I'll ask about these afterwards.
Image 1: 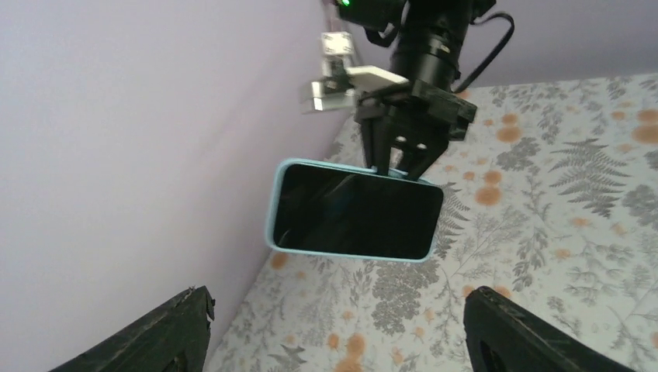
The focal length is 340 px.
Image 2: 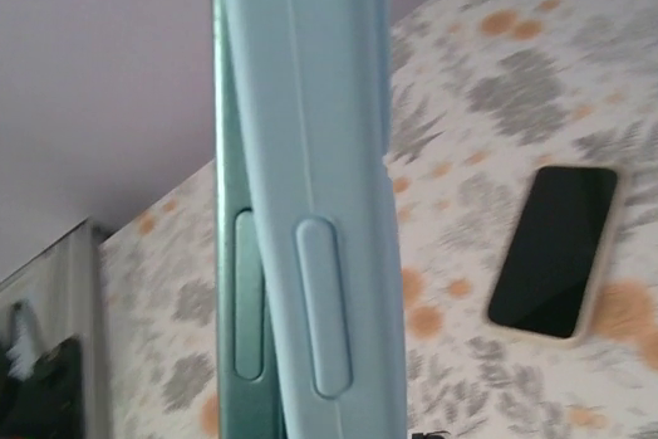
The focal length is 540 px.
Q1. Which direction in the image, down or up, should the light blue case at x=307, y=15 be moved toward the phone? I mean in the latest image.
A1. down

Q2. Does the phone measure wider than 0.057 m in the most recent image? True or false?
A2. true

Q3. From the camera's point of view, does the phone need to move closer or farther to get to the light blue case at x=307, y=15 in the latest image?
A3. closer

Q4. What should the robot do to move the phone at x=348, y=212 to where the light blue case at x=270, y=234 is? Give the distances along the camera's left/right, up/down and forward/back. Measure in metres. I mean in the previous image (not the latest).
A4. left by 0.061 / down by 0.016 / back by 0.013

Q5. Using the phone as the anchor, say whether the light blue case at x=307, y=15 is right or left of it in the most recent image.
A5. left

